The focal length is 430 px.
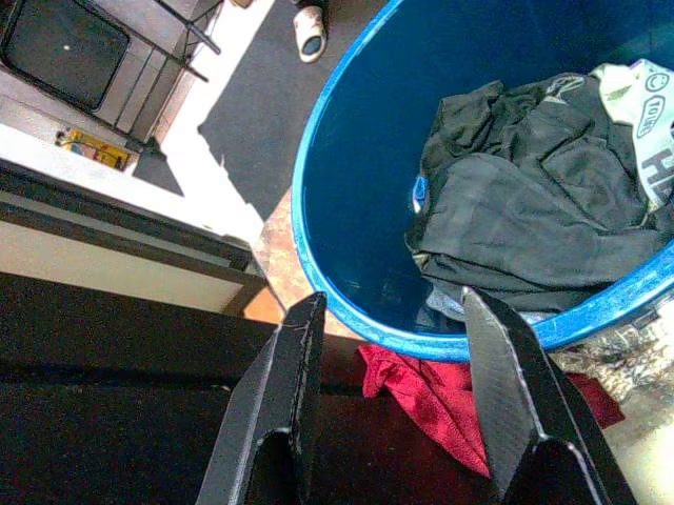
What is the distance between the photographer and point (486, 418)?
0.284 ft

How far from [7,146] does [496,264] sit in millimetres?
1088

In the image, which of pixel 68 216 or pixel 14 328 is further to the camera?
pixel 68 216

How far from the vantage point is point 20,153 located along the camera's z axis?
0.958 meters

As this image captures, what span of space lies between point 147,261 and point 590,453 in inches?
41.51

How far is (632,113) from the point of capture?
1.075ft

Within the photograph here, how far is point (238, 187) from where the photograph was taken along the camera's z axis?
1380 mm

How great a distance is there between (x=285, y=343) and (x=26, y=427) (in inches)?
8.50

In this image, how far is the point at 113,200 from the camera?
1008mm

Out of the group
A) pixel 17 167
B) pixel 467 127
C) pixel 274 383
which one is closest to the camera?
pixel 274 383

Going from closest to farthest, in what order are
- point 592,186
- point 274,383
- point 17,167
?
point 274,383
point 592,186
point 17,167

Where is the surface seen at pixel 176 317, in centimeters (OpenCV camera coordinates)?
(-15.3, 6.0, 39.5)

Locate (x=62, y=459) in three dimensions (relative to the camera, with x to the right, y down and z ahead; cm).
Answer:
(-14.3, 10.6, 21.9)

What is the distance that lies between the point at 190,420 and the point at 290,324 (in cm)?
23.7

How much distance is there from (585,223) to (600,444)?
0.258 meters

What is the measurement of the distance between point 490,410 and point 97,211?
1.068 meters

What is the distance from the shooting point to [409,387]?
437 mm

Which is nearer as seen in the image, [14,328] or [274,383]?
[274,383]

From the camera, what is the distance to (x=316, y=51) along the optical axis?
1.267 meters

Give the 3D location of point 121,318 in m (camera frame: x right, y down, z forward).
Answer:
(-0.180, 0.054, 0.350)

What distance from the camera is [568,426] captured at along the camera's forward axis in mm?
67

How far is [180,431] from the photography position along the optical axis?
0.274m

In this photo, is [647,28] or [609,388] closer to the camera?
[647,28]
